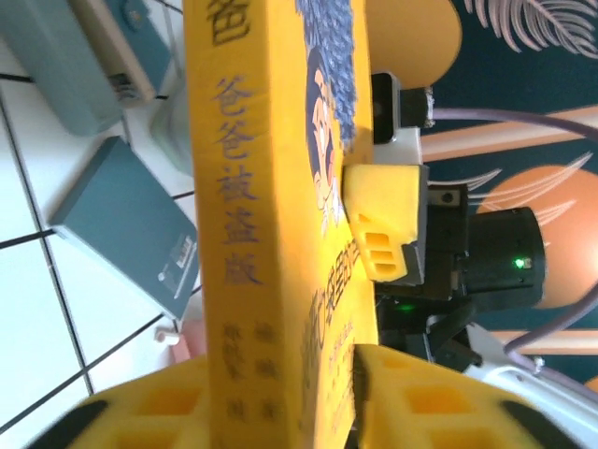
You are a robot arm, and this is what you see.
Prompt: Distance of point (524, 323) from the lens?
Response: Point (524, 323) sits about 583 millimeters away.

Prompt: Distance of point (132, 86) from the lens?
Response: Point (132, 86) sits about 287 millimeters away.

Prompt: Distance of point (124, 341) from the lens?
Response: Point (124, 341) sits about 292 millimeters away.

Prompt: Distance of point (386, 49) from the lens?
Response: Point (386, 49) sits about 585 millimeters away.

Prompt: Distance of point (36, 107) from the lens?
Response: Point (36, 107) sits about 245 millimeters away.

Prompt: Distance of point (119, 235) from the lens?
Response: Point (119, 235) sits about 287 millimeters away.

